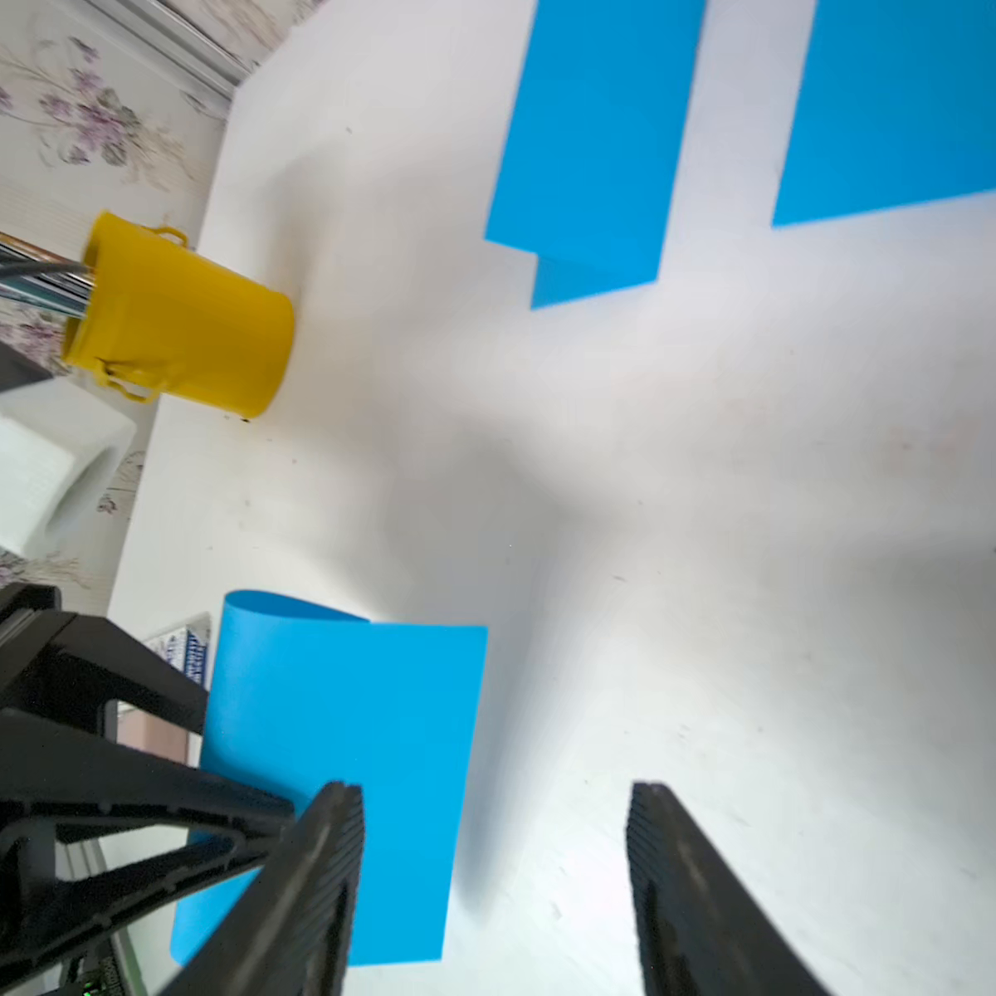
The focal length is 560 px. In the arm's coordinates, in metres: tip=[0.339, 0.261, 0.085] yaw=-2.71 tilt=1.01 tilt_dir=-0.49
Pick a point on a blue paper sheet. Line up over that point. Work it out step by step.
Blue paper sheet: at (939, 88)
Spot straight below the gripper: (701, 757)
Offset right in the image ≈ 0.080 m
Offset up in the image ≈ 0.156 m
Image right, in the arm's axes = (cos(yaw), sin(yaw)) = (cos(-2.71), sin(-2.71)) = (-0.908, -0.418)
Image up, in the arm's axes = (-sin(yaw), cos(yaw)) = (0.418, -0.908)
Move = offset right × image right + offset up × image up = 0.080 × (-0.908, -0.418) + 0.156 × (0.418, -0.908) = (-0.007, -0.175) m
New position = tip + move = (0.339, 0.261) + (-0.007, -0.175) = (0.332, 0.086) m
Distance to move = √((-0.007)² + (-0.175)²) = 0.175 m
Lined up to begin with (within 0.02 m)? 0.175 ≥ 0.02, so no
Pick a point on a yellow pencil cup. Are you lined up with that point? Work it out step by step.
Yellow pencil cup: at (187, 329)
Spot straight below the gripper: (701, 757)
Offset right in the image ≈ -0.274 m
Offset up in the image ≈ 0.209 m
Image right, in the arm's axes = (cos(yaw), sin(yaw)) = (cos(-2.71), sin(-2.71)) = (-0.908, -0.418)
Image up, in the arm's axes = (-sin(yaw), cos(yaw)) = (0.418, -0.908)
Move = offset right × image right + offset up × image up = -0.274 × (-0.908, -0.418) + 0.209 × (0.418, -0.908) = (0.336, -0.075) m
New position = tip + move = (0.339, 0.261) + (0.336, -0.075) = (0.675, 0.186) m
Distance to move = √(0.336² + (-0.075)²) = 0.344 m
Lined up (within 0.02 m)? 0.344 ≥ 0.02, so no
